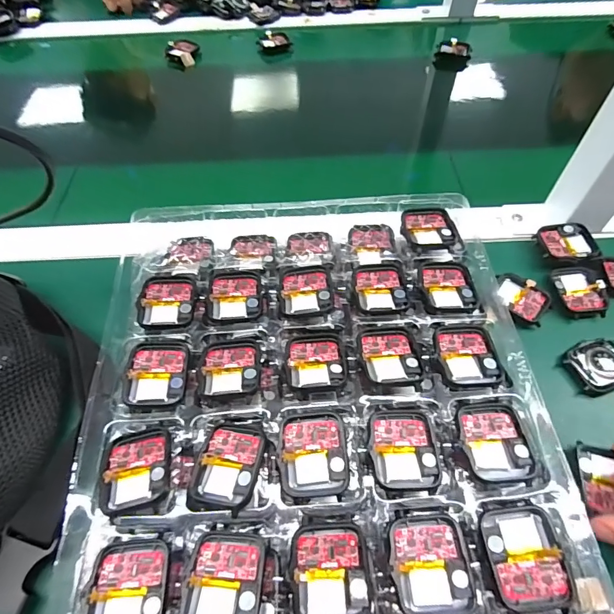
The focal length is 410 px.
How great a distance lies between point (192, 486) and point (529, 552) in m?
0.175

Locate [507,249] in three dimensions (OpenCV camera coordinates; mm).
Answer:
(182, -52, 374)

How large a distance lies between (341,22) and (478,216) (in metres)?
0.450

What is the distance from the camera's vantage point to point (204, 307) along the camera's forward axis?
0.948 feet

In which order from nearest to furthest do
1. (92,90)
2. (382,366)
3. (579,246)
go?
(382,366) < (579,246) < (92,90)

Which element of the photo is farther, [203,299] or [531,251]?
[531,251]

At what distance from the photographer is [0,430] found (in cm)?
25.7

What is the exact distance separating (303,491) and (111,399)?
12.7 centimetres

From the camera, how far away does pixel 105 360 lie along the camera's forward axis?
265 millimetres

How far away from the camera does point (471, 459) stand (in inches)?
8.91

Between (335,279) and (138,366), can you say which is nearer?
(138,366)

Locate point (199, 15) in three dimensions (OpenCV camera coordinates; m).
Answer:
(-0.167, -0.451, 0.639)

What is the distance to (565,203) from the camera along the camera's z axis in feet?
1.207

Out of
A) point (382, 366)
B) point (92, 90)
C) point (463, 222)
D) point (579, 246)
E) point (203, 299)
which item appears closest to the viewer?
point (382, 366)

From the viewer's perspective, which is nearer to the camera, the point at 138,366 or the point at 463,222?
the point at 138,366

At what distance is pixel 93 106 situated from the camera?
3.475 ft

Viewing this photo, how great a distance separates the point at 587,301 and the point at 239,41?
0.643 metres

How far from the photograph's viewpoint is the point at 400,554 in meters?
0.205

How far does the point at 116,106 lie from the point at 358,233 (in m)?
1.001

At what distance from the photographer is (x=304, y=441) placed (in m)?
0.231

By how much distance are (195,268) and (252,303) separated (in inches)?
2.40

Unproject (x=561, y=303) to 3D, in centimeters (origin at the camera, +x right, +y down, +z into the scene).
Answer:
(20.3, -0.3, 32.9)

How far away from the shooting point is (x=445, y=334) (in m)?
0.273
